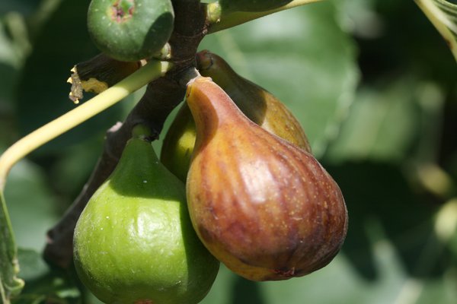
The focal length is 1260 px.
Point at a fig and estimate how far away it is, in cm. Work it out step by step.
Position in the image: (257, 194)
Endpoints: (187, 87), (314, 270)
Size in the image = sqrt((314 - 187)**2 + (270 - 87)**2) = 223 px
Physical size ~ 6.8 cm
Depth = focal length * physical size / size in the image = 1260 * 6.8 / 223 = 38.4 cm
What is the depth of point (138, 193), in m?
0.402
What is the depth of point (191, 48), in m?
0.400
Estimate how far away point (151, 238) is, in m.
0.390
